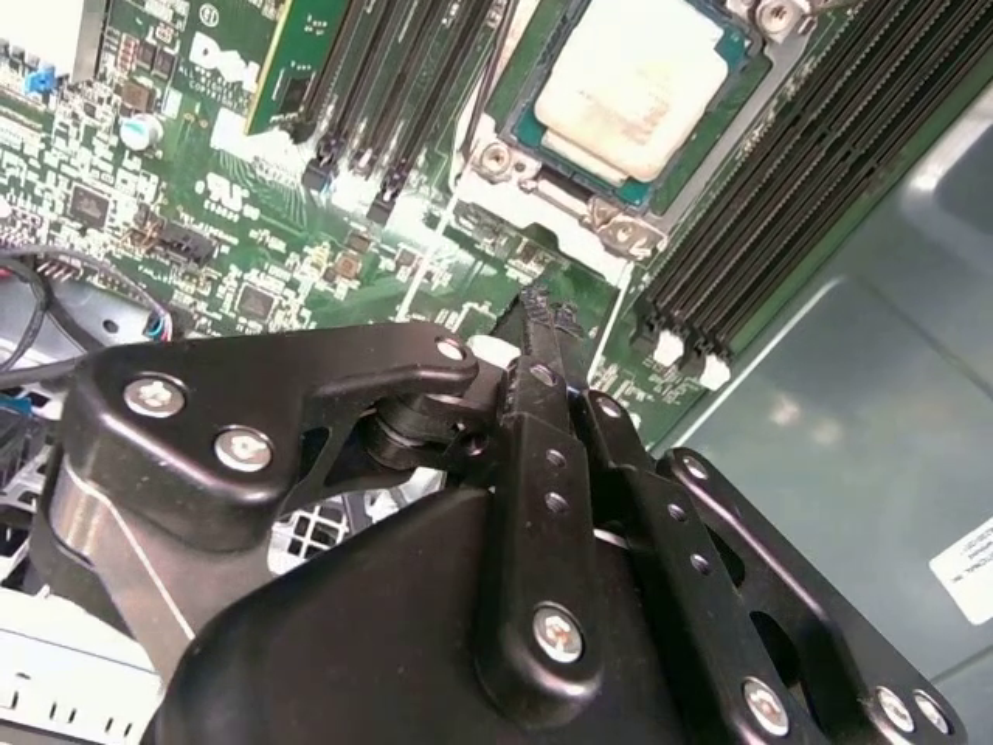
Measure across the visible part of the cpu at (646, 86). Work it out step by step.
Physical span ≈ 4.3 cm
Opposite edges: (568, 39), (698, 118)
Span in pixels = sqrt((698 - 568)^2 + (118 - 39)^2) = 152 px
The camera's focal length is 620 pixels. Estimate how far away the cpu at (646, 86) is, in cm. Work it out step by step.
Depth = focal length * physical span / span in pixels = 620 * 4.3 / 152 = 17.5 cm
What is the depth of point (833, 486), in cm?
16.9
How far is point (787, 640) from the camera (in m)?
0.10
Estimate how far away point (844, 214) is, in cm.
19.6
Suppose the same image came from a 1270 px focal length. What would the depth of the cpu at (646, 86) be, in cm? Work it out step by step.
Depth = focal length * physical span / span in pixels = 1270 * 4.3 / 152 = 35.9 cm
